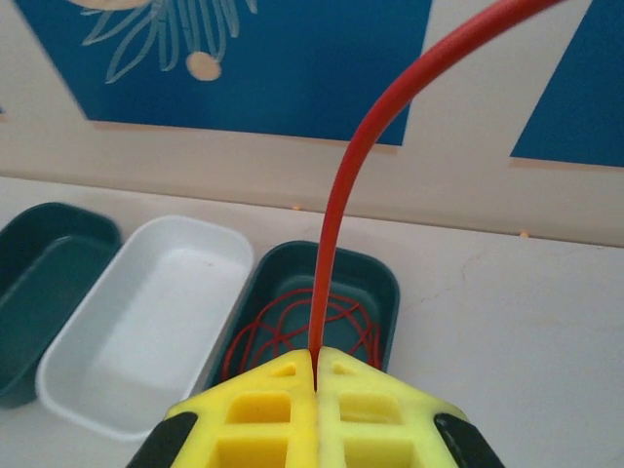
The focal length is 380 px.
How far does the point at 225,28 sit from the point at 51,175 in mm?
431

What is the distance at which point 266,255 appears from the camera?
0.448 meters

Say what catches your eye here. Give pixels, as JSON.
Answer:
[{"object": "red cable", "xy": [342, 195]}]

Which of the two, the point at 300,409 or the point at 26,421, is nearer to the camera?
the point at 300,409

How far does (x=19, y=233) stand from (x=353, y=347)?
45.5 cm

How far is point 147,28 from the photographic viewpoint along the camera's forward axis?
388 mm

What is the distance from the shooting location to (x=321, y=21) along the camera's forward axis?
35.5 centimetres

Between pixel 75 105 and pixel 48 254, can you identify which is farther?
pixel 48 254

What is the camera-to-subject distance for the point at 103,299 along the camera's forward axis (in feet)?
1.460

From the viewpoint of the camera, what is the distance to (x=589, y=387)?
1.359 feet

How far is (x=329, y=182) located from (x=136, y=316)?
30.4 cm

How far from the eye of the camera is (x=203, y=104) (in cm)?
45.7

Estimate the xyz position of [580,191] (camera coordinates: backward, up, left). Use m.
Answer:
(-0.465, 0.052, -0.332)

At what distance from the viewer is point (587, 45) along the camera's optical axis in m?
0.332

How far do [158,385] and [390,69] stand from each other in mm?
421

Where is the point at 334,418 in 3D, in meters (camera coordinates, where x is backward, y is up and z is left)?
(-0.063, -0.030, -0.004)

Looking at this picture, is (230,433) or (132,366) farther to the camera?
(132,366)

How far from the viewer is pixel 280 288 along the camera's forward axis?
0.490m
